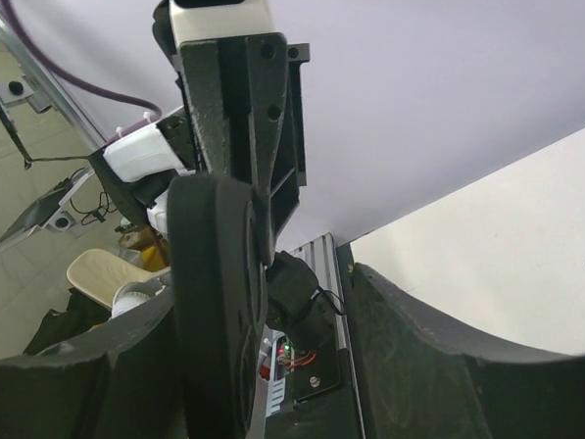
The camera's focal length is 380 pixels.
Comparing the spot at 114,342 and the spot at 41,322, the more distant object is the spot at 41,322.
Comparing the spot at 22,179 and the spot at 27,233, the more distant object is the spot at 22,179.
Comparing the spot at 49,239 and the spot at 229,7, the more distant object is the spot at 49,239.
The range from the camera to the spot at 34,140 is 8.5 feet.
The Euclidean distance from the spot at 41,322 to the spot at 22,179 measures 3.4 feet.
